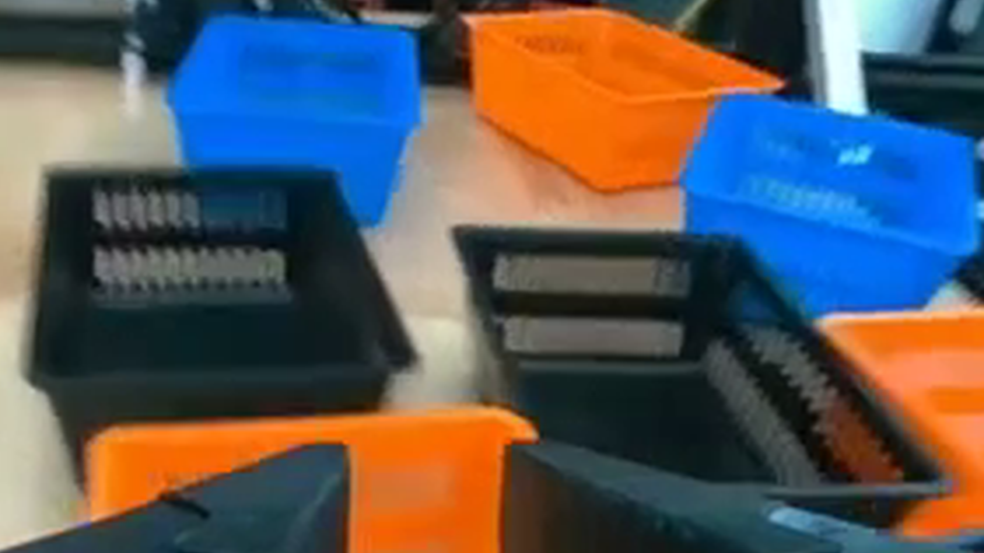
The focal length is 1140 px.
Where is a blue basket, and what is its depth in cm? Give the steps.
Location: (849, 162)
Endpoints: (685, 185), (978, 240)
Size in the image = √((978 − 685)² + (240 − 185)²) = 298 px
Real size ≈ 13.4 cm
Distance from the camera = focal length × real size / size in the image = 1140 × 13.4 / 298 = 51.3 cm
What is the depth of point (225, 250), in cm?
49.5
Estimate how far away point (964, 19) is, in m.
3.369
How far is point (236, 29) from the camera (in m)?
0.667
